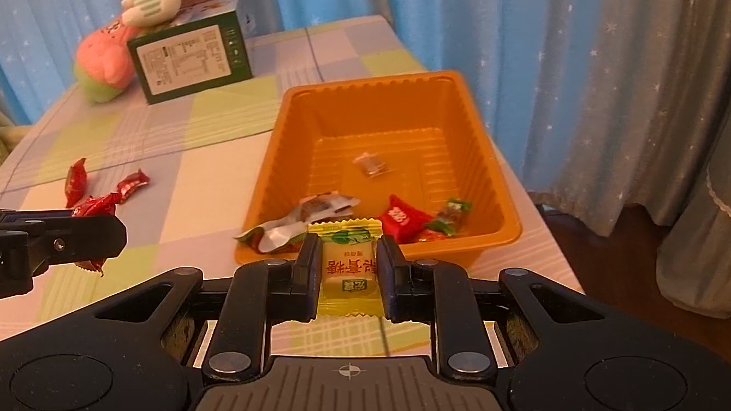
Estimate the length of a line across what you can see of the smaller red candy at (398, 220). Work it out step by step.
Physical span ~ 3.6 cm
Edge pixels: (385, 212), (419, 232)
Span in pixels = sqrt((419 - 385)**2 + (232 - 212)**2) = 39 px
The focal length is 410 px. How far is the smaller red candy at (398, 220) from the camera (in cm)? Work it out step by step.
Depth = focal length * physical span / span in pixels = 410 * 3.6 / 39 = 37.8 cm
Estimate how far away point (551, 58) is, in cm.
97.3
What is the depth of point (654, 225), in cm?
115.0
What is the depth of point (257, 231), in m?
0.30
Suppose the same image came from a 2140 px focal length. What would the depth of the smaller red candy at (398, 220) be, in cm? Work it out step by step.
Depth = focal length * physical span / span in pixels = 2140 * 3.6 / 39 = 197.5 cm
